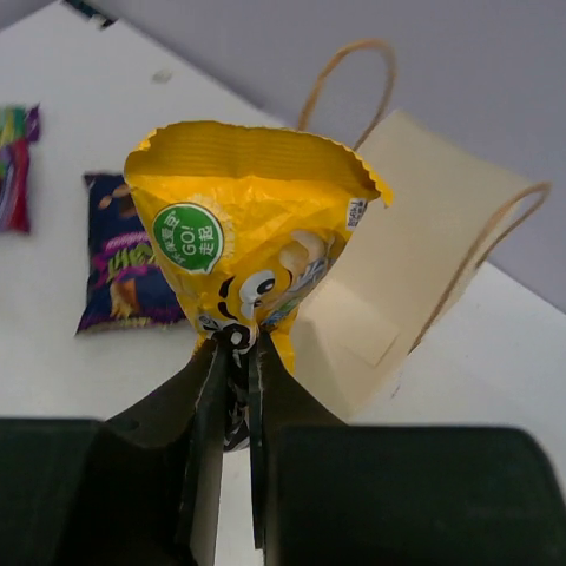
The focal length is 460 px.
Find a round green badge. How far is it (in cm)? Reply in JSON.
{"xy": [186, 236], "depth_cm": 10.7}
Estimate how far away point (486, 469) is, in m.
0.032
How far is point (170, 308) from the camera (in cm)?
51.2
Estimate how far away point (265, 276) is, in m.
0.114
